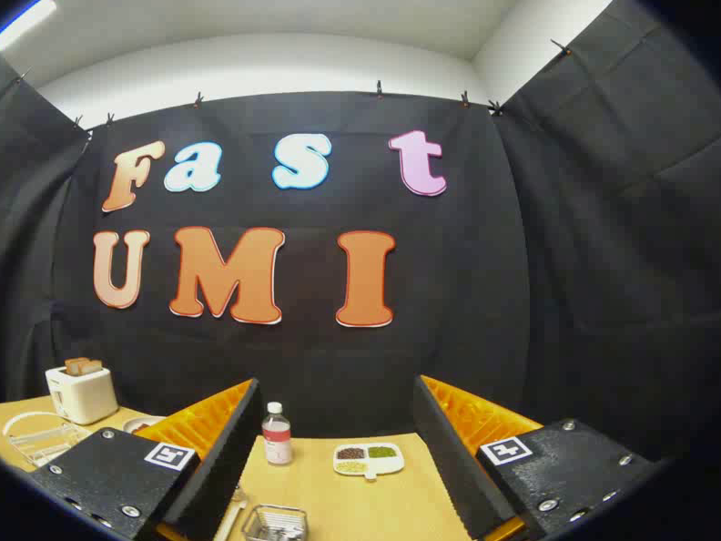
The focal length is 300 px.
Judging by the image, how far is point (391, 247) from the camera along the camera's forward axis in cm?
82.5

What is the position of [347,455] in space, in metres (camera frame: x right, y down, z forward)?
(-0.018, 0.476, 0.544)

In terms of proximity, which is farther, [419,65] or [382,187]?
[419,65]

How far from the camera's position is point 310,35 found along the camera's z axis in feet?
4.094

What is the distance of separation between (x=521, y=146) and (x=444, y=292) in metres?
0.672

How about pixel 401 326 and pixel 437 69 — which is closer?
pixel 401 326

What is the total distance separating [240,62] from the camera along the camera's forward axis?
1.122 metres

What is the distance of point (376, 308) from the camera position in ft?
2.589

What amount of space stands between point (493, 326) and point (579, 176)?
0.574m

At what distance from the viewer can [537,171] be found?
0.809 metres

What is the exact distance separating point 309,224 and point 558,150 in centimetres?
83.4

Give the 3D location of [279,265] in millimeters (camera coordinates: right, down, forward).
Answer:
(-219, -15, 793)

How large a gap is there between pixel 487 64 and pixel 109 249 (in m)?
2.308

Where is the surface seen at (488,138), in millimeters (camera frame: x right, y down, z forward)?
(485, -546, 930)

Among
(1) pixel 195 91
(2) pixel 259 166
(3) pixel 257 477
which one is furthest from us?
(1) pixel 195 91

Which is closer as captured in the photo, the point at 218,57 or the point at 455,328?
the point at 455,328

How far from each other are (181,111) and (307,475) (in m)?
1.457

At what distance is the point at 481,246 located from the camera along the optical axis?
2.760 feet

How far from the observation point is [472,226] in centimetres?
85.4

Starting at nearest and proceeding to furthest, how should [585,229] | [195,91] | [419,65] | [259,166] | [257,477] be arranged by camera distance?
[257,477] < [585,229] < [259,166] < [195,91] < [419,65]

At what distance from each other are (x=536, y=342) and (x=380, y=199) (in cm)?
69.6

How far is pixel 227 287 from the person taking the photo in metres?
0.768

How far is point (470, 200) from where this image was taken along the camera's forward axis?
2.859 ft
